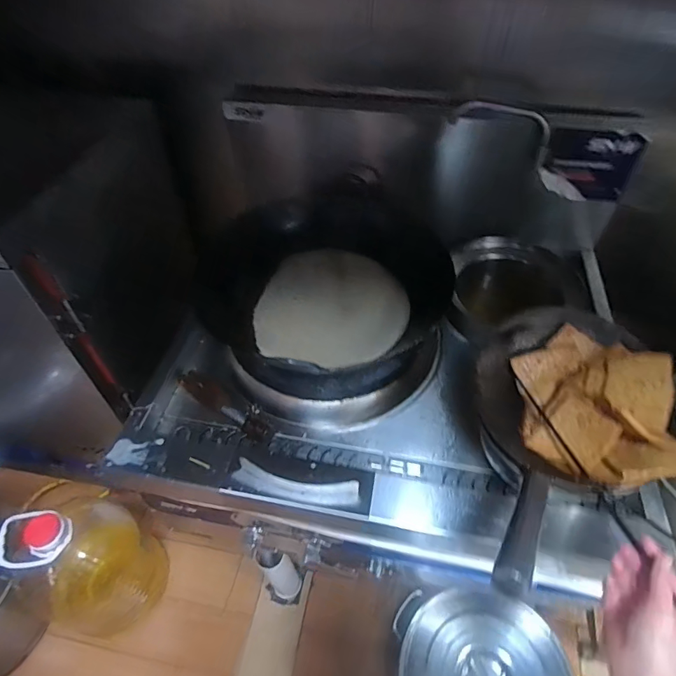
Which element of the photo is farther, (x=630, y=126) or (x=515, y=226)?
(x=515, y=226)

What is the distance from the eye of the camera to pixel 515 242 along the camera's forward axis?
1.065m

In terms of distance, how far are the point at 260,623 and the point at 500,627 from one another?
70.7 cm

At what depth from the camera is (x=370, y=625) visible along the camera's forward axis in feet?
4.364

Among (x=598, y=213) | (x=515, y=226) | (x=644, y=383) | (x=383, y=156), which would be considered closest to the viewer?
(x=644, y=383)

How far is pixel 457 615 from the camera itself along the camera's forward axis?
102.2cm

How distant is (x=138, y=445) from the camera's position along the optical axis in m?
0.796

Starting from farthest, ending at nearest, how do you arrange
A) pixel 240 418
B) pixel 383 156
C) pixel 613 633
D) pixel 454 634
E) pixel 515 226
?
pixel 383 156 > pixel 515 226 > pixel 454 634 > pixel 240 418 > pixel 613 633

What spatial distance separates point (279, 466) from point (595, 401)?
53.9 cm

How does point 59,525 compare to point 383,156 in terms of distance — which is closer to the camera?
point 59,525

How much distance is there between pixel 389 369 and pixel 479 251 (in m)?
0.423

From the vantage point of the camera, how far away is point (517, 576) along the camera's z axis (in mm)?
437

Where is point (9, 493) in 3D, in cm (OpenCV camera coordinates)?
(-121.7, 57.4, 170.4)

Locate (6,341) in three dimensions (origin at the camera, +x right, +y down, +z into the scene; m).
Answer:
(-0.905, 0.008, 1.251)

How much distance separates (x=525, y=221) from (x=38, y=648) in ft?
5.922

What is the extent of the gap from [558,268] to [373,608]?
108.0cm

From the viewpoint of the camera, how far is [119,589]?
1.347 meters

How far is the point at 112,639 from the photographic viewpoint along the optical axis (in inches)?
51.94

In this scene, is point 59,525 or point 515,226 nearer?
point 59,525

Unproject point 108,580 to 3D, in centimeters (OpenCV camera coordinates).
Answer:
(-66.7, 70.3, 133.9)

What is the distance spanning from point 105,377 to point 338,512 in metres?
0.608

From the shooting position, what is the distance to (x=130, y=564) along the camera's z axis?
4.494ft

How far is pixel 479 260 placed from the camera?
108.0cm
